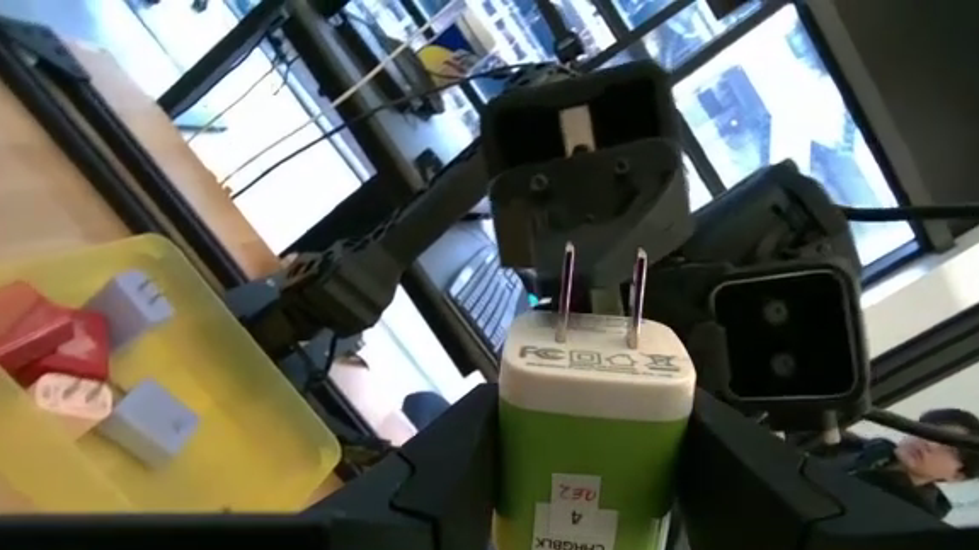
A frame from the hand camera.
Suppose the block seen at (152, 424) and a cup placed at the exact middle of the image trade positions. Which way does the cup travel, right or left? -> Left.
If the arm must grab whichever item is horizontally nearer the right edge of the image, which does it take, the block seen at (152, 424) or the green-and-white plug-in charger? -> The green-and-white plug-in charger.
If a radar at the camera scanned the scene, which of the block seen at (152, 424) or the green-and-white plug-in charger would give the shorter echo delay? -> The green-and-white plug-in charger.
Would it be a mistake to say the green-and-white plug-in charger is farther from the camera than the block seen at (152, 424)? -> Yes.
